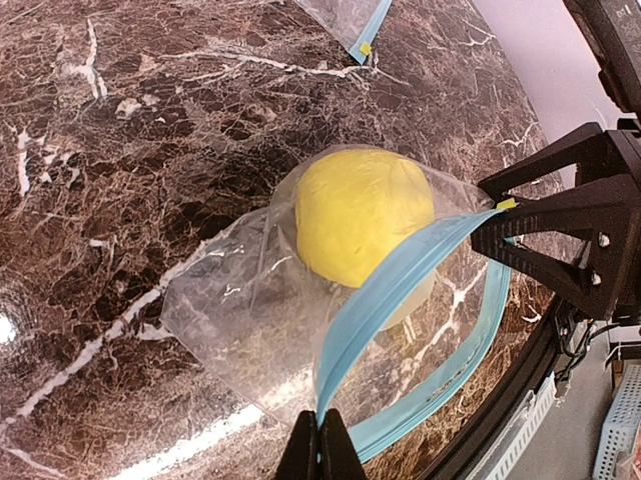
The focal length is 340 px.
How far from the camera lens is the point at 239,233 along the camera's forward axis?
196mm

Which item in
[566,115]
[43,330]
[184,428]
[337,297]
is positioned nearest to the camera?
[43,330]

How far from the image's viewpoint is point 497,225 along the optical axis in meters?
0.138

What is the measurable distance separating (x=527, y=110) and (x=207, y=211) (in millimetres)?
541

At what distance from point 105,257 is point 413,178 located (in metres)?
0.162

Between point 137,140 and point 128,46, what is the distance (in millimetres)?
72

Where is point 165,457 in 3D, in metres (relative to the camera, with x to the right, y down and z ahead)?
(-0.079, 0.117, 0.149)

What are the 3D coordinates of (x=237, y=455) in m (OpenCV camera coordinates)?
(-0.043, 0.123, 0.168)

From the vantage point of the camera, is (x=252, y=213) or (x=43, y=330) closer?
(x=43, y=330)

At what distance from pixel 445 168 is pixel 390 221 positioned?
187 millimetres

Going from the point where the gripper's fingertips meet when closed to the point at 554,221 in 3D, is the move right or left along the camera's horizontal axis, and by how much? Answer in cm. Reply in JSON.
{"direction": "right", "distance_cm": 9.6}

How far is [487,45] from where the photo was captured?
1.470 ft

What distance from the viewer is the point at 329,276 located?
17.1 cm

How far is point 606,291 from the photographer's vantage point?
0.361 ft

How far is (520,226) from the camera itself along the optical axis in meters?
0.129

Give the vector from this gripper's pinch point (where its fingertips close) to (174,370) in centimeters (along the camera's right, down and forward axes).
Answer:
(-7.5, 1.4, 7.1)

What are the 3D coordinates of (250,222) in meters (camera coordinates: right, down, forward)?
(-0.036, -0.011, 0.200)

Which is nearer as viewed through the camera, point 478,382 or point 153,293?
point 153,293

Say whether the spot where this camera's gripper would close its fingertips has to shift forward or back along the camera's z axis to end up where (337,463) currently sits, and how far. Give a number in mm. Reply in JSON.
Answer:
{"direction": "back", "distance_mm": 29}

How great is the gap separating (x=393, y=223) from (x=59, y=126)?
18.9 centimetres

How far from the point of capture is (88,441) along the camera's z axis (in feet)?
0.429

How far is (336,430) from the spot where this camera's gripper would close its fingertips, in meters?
0.017

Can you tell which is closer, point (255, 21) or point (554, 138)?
point (255, 21)

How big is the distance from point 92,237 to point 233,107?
0.390 feet

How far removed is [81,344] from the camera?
142 mm

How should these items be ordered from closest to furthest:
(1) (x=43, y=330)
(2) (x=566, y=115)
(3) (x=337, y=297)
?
(1) (x=43, y=330) < (3) (x=337, y=297) < (2) (x=566, y=115)

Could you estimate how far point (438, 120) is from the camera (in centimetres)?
31.6
